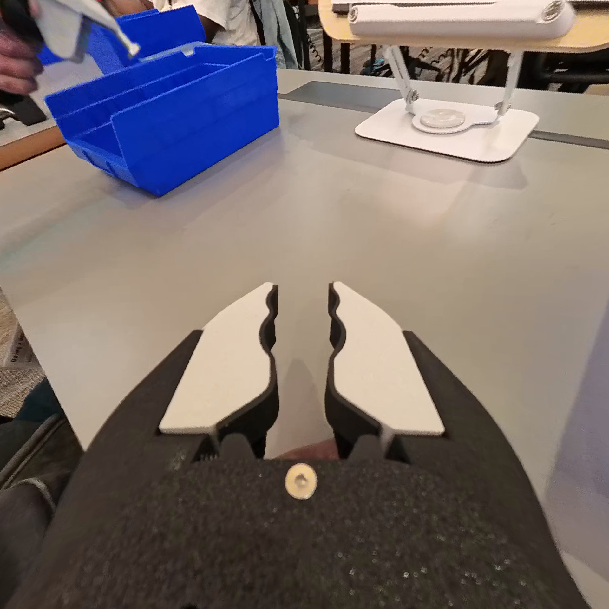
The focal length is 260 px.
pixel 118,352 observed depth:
8.6 inches
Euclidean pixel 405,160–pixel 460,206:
4.7 inches
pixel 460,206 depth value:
11.0 inches
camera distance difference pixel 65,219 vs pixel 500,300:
6.1 inches
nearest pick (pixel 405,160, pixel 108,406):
pixel 108,406
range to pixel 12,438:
10.9 inches
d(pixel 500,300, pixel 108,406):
12.4 inches
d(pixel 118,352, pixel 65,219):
11.0 inches
